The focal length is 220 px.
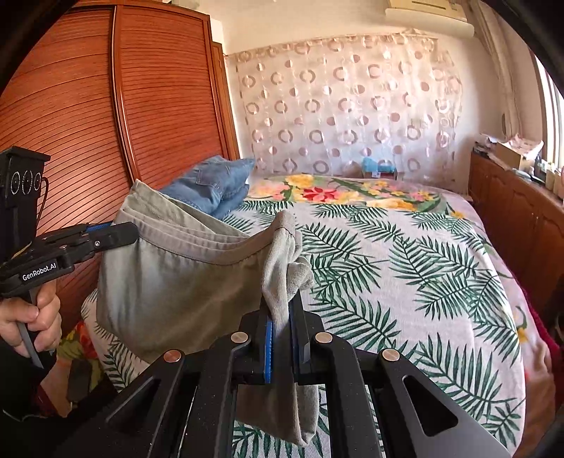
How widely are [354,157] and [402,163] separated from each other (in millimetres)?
514

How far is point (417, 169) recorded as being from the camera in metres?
1.829

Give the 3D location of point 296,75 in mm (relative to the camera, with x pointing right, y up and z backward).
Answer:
(182, 1706, -1776)

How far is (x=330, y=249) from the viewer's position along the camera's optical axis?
36.9 cm

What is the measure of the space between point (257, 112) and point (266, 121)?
0.510 ft

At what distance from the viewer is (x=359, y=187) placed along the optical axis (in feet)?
4.369

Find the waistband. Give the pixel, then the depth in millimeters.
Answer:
[197, 246], 176 millimeters

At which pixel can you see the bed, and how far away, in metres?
(405,267), 0.301 metres

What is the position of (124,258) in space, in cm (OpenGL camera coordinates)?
(-13.7, -1.4, -16.2)

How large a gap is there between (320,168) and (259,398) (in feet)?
7.882

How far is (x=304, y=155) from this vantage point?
2265mm

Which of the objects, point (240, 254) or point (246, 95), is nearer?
point (240, 254)

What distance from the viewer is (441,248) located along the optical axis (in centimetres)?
32.2

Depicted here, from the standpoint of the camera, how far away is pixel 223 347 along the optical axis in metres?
0.073

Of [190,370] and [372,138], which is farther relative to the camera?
[372,138]

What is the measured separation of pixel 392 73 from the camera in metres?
1.412

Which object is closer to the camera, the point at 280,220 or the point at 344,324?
the point at 280,220

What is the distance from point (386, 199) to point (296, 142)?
141.6 cm

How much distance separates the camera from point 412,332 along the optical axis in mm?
209
